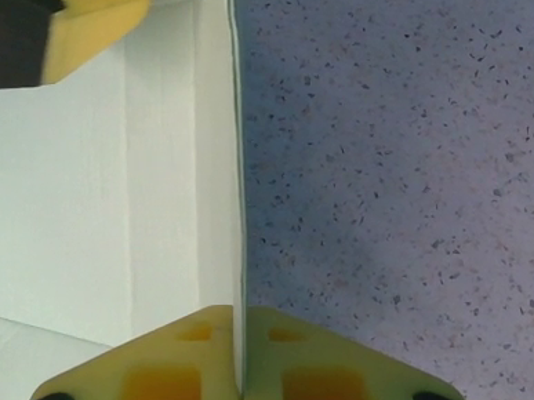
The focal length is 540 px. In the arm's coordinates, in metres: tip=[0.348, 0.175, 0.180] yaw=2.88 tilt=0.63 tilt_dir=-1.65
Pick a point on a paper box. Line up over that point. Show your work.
Paper box: pixel (76, 203)
Spot straight below the gripper: (287, 262)
Error right in the picture ≈ -0.105 m
Error up in the picture ≈ 0.030 m
Picture right, in the arm's axes = (cos(yaw), sin(yaw)) = (cos(2.88), sin(2.88)) = (-0.966, 0.259)
Picture up, in the arm's axes = (-sin(yaw), cos(yaw)) = (-0.259, -0.966)
Move = error right · picture right + error up · picture up = -0.105 · (-0.966, 0.259) + 0.030 · (-0.259, -0.966) = (0.094, -0.056) m
Goal = tip + move = (0.348, 0.175) + (0.094, -0.056) = (0.442, 0.119) m
Length of the move = √(0.094² + (-0.056)²) = 0.109 m
Lined up to begin with (within 0.02 m)? 0.109 ≥ 0.02, so no
